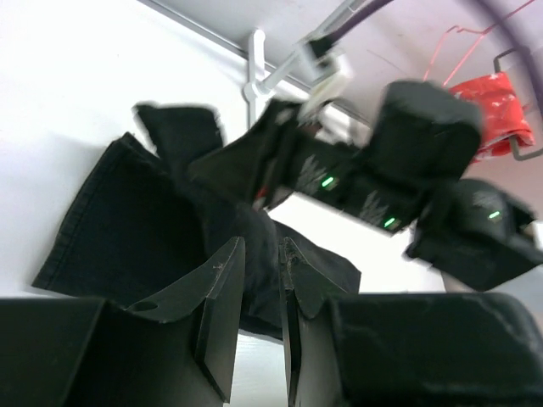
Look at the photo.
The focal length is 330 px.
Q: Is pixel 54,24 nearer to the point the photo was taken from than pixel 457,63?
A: Yes.
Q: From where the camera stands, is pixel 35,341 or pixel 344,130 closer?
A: Looks like pixel 35,341.
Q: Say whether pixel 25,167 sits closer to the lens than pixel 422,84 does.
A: No.
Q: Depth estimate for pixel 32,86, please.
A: Close to 0.431 meters.
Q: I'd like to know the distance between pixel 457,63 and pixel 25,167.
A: roughly 0.974 meters
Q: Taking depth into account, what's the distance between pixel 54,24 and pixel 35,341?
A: It comes to 0.613 meters.
